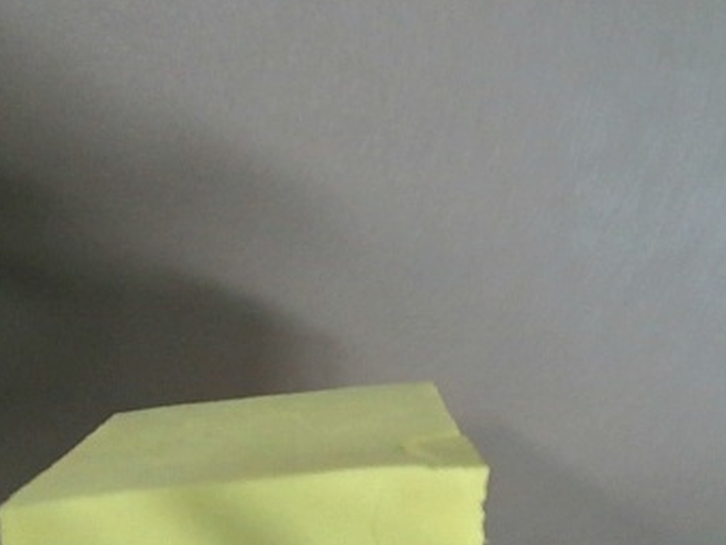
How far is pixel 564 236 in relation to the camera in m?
0.221

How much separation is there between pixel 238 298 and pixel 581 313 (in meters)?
0.093

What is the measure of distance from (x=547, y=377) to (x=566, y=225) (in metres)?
0.041

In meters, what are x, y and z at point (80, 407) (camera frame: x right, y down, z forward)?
(-0.080, 0.038, 0.231)

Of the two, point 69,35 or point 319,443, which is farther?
point 69,35

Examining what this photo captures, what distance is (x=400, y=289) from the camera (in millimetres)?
224

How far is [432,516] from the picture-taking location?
0.345 feet

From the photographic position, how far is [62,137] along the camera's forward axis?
8.79 inches

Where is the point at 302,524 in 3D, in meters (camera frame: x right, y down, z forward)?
(-0.008, 0.032, 0.104)

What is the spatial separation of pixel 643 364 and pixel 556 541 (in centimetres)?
5.5

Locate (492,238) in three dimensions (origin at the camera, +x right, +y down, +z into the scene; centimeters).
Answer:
(3.4, -0.9, 22.2)

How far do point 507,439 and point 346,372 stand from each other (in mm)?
47

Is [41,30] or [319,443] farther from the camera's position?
[41,30]

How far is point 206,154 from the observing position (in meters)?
0.222

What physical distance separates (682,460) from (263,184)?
0.445 ft

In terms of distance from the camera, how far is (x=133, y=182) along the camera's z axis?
224 millimetres

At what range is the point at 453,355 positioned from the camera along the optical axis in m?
0.226

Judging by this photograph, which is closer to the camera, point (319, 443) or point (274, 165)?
point (319, 443)

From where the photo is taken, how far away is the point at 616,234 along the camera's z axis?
220 mm

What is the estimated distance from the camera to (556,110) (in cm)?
21.8

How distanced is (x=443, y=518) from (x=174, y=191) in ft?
0.471
